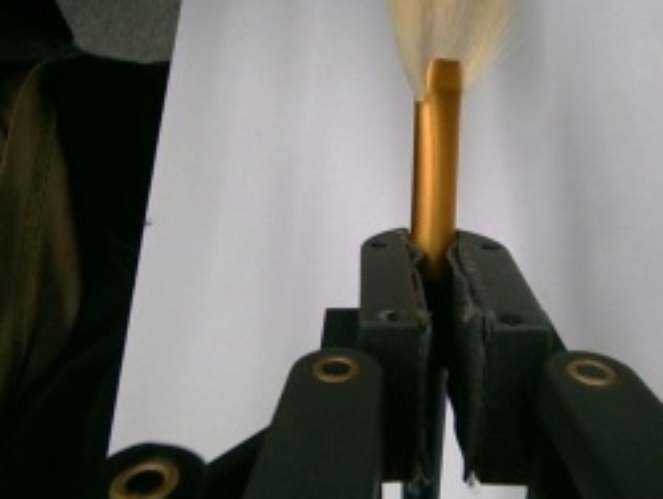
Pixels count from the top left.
- Please estimate the real-world length of the brush handle at [438, 107], taking its longest visible dimension.
a. 59mm
b. 147mm
c. 37mm
d. 93mm
- c
- What's the depth of the brush handle at [438, 107] in this frame?
a. 188mm
b. 95mm
- b
